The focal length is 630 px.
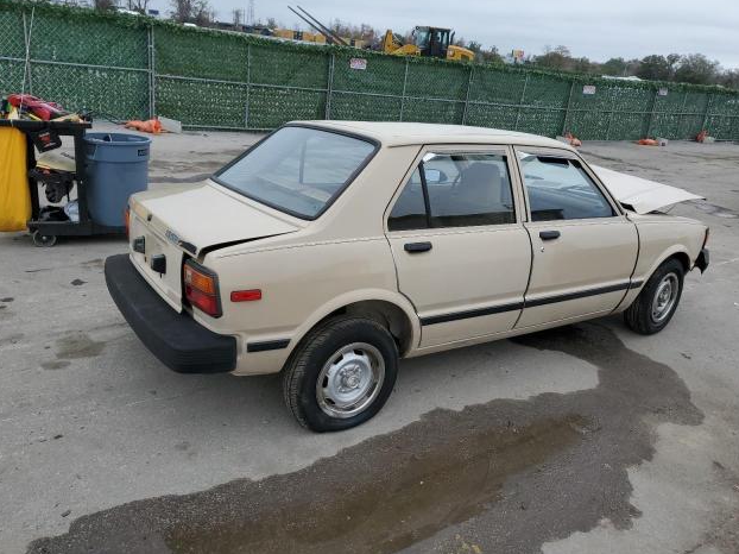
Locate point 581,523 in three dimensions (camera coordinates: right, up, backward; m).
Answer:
(1.01, -1.18, -2.99)

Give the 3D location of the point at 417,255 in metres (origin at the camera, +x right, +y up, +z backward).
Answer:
(0.27, 0.12, -3.46)

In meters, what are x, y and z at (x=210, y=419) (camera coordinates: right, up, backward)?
(-0.90, -0.80, -3.56)

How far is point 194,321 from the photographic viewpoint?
10.5 ft

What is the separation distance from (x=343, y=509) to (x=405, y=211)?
159 centimetres

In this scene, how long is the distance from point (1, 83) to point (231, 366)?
12.9 metres

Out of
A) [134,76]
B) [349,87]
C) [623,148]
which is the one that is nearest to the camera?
[134,76]

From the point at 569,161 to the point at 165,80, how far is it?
1265 centimetres

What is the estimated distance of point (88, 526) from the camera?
2697 millimetres

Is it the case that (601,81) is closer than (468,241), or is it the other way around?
(468,241)

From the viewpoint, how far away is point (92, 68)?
45.6 ft

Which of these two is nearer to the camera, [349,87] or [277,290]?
[277,290]

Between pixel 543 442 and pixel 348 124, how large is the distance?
2.27m

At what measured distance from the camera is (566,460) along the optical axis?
349cm

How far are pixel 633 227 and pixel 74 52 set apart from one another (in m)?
13.2

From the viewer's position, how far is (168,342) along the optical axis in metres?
3.02

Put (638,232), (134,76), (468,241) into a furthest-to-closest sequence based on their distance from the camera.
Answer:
1. (134,76)
2. (638,232)
3. (468,241)

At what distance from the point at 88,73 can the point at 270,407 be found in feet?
42.0

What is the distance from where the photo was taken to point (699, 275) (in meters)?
7.30

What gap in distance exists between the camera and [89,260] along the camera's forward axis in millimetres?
5925

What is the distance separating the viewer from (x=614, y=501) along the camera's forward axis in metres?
3.18

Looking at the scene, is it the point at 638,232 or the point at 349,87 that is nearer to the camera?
the point at 638,232

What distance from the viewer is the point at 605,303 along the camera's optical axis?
4.68 metres
